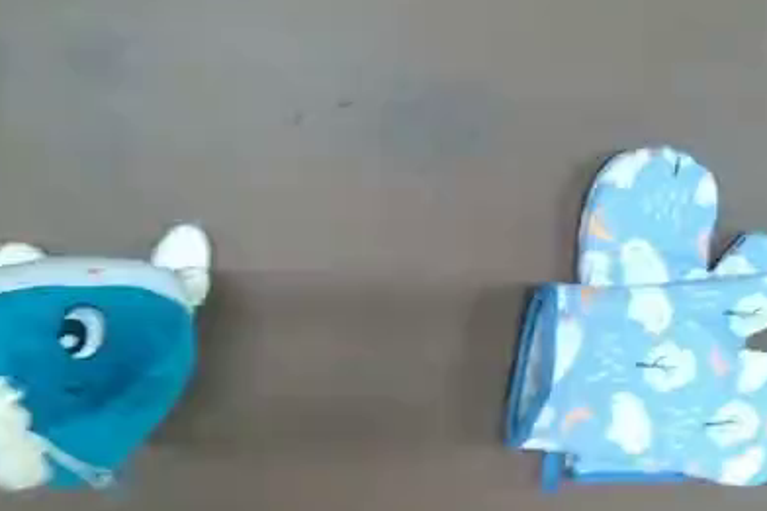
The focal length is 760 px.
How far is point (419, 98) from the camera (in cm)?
52.5
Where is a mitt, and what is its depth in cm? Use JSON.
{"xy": [660, 333], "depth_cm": 56.4}
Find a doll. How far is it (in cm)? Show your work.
Pixel: (49, 363)
Endpoints: (47, 255), (53, 486)
Apparent size = sqrt((53 - 47)^2 + (486 - 255)^2) = 231 px
Actual size ≈ 11.2 cm
Depth = focal length * actual size / apparent size = 760 * 11.2 / 231 = 36.8 cm
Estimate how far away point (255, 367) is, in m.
0.545
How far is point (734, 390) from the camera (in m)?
0.597
